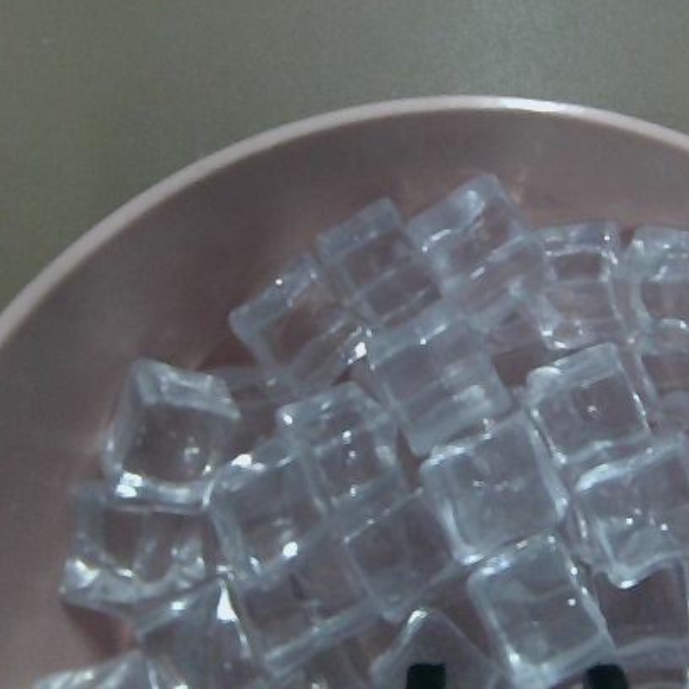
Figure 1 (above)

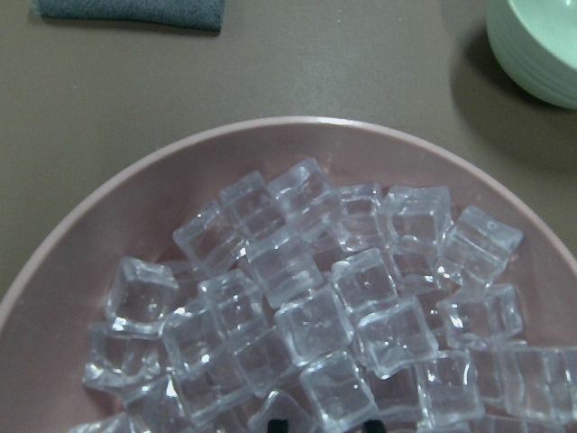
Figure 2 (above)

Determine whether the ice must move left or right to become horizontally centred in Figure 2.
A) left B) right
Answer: B)
